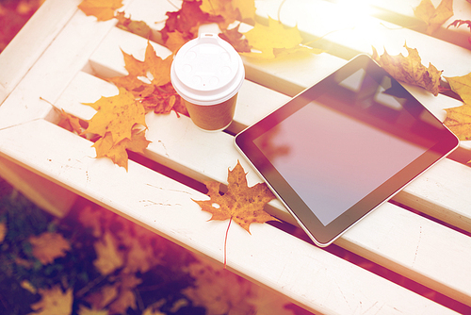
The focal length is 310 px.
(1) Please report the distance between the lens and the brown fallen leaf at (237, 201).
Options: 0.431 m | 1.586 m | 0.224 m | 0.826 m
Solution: 0.431 m
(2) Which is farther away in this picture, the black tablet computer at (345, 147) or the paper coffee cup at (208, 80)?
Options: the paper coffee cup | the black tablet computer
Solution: the black tablet computer
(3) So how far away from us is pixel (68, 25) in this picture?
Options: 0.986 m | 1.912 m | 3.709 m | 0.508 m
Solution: 0.508 m
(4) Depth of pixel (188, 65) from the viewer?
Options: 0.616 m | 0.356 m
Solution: 0.356 m
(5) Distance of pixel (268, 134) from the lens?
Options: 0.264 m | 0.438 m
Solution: 0.438 m
